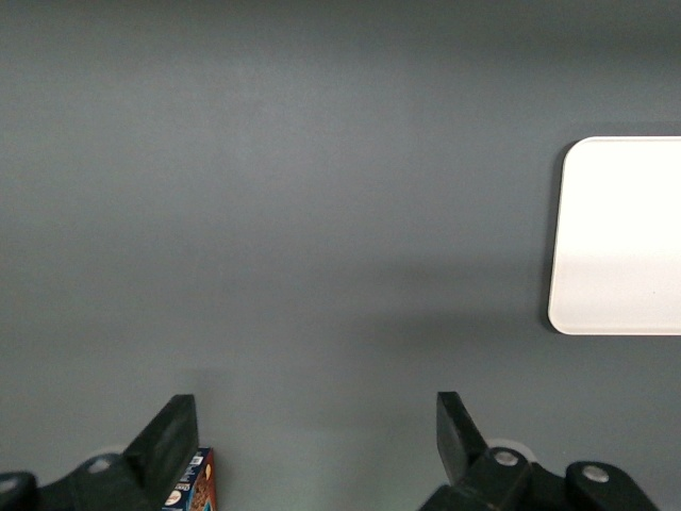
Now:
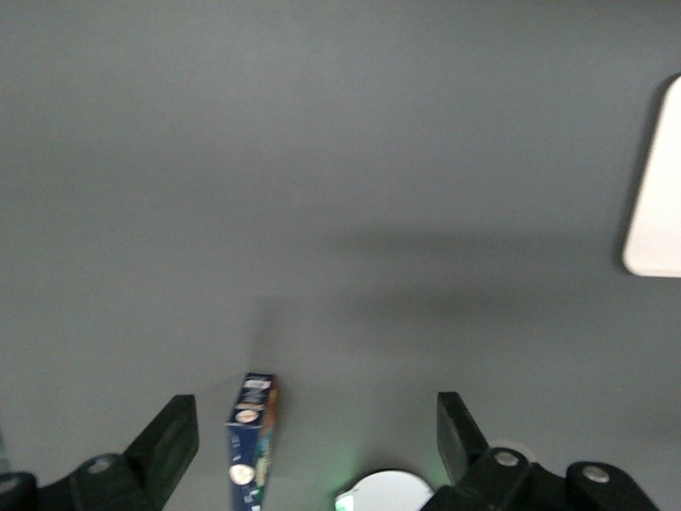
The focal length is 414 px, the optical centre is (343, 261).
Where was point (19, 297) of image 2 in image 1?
out of view
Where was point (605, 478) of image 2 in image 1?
on the gripper
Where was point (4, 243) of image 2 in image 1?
out of view
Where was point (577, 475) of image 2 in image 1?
on the gripper
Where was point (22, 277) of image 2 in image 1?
out of view
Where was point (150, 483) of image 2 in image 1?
on the gripper
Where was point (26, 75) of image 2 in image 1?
out of view
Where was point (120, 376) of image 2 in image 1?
out of view
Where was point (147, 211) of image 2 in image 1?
out of view
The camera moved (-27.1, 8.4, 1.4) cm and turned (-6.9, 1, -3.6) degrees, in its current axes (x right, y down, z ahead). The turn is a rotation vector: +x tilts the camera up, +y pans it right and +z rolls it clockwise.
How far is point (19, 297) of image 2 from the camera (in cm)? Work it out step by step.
In image 1: out of view, so can't triangulate
Estimated depth ≈ 58.6 cm
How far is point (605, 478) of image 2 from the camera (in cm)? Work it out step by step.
In image 1: it moves with the camera, so can't triangulate
Estimated depth ≈ 9.2 cm
